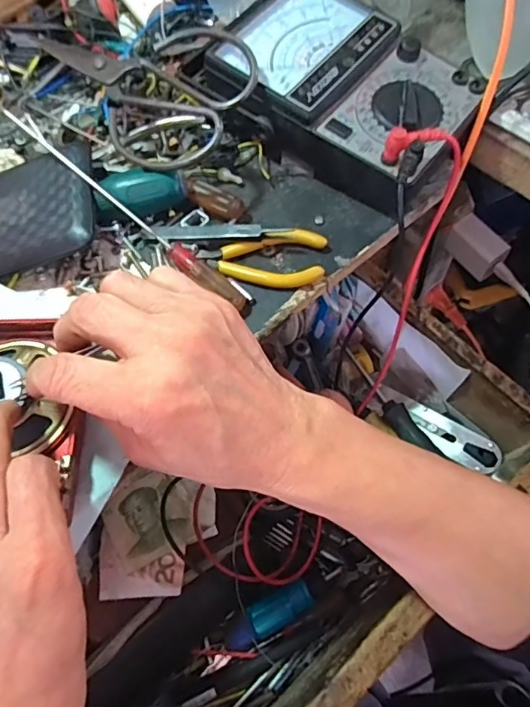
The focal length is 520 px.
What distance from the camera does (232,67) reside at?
0.336 m

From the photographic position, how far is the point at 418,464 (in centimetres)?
28.6

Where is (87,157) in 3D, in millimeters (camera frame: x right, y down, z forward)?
(-116, -128, 340)

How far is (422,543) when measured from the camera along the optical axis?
0.915 feet

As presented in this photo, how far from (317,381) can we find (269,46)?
27.6cm

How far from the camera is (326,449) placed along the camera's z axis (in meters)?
0.270

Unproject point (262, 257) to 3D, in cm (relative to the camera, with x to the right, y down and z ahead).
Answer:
(-0.2, -6.3, 34.3)

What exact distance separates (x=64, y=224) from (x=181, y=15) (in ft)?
0.737

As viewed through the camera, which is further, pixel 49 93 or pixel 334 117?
pixel 49 93

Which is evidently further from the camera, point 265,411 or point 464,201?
point 464,201

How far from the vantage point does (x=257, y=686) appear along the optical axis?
402 millimetres

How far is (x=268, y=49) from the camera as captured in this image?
0.351 metres

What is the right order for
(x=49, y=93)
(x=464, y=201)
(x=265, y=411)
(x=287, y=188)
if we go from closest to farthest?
1. (x=265, y=411)
2. (x=287, y=188)
3. (x=49, y=93)
4. (x=464, y=201)

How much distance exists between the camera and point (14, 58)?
403mm

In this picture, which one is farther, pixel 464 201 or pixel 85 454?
pixel 464 201

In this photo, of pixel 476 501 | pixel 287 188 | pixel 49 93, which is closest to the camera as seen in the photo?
pixel 476 501

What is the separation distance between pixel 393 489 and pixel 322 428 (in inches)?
1.96

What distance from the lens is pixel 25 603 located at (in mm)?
206

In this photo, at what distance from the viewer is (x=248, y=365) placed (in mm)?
262

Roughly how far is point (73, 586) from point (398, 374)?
336 mm

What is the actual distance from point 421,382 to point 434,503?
20.0cm

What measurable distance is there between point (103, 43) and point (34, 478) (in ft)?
1.165

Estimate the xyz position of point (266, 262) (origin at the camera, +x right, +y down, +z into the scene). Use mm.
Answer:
(1, -60, 342)
